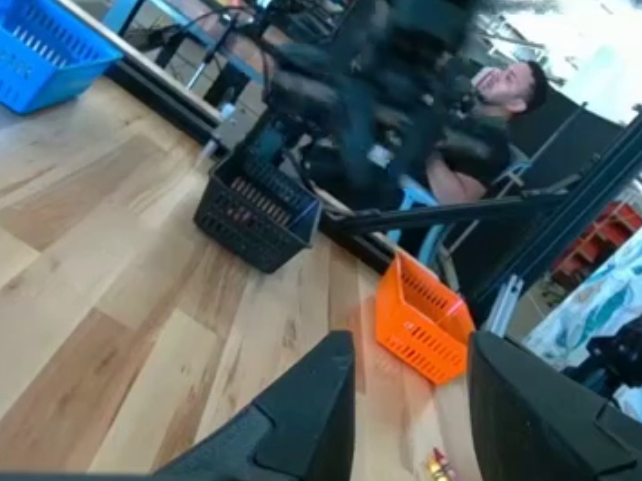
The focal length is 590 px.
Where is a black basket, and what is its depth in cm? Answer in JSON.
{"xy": [258, 215], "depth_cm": 52.8}
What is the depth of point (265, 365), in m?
0.442
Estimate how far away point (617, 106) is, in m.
3.572
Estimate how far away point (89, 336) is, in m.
0.342
